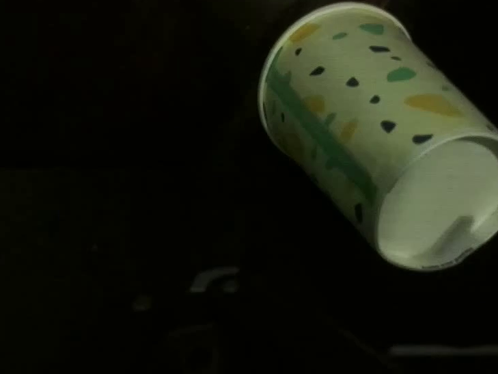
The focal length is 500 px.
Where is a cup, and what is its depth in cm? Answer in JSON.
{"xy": [369, 119], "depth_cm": 18.0}
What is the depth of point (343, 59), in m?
0.203
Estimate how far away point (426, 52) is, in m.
0.273
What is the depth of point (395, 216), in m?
0.173
